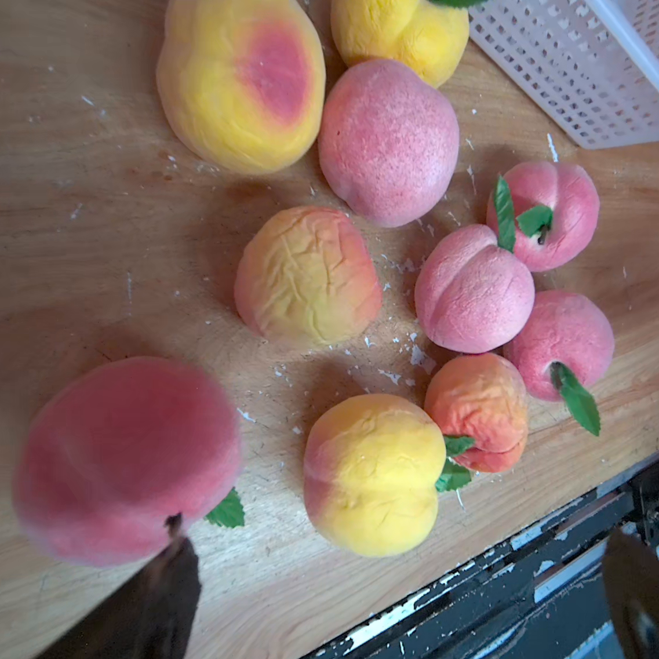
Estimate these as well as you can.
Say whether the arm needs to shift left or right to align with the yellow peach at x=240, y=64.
Left
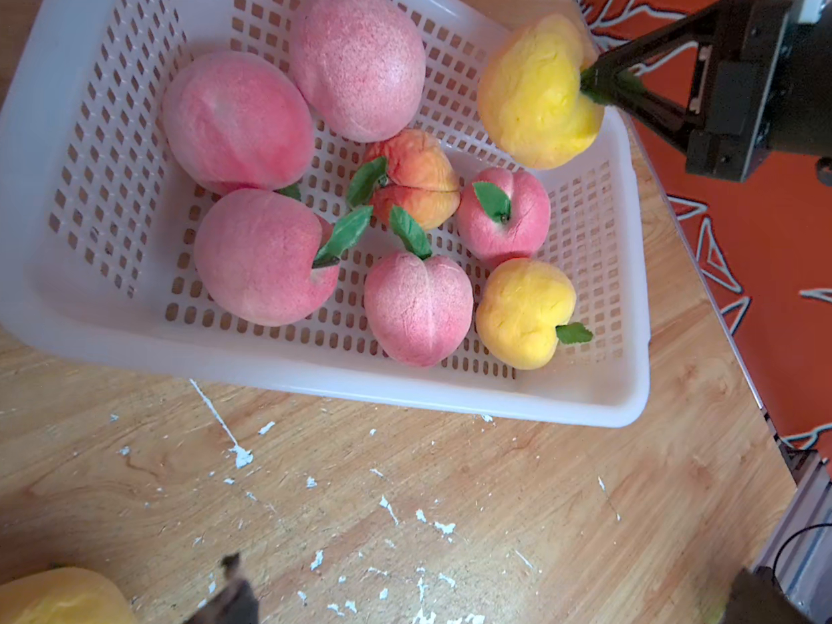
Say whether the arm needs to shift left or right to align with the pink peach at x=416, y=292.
Left
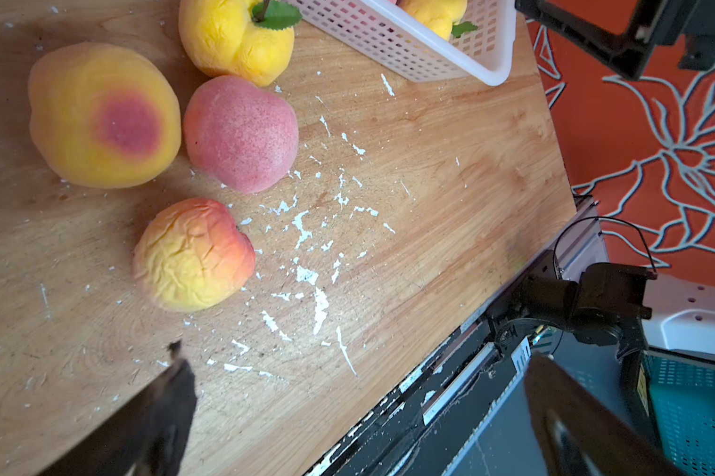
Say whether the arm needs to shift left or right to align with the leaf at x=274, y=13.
Left
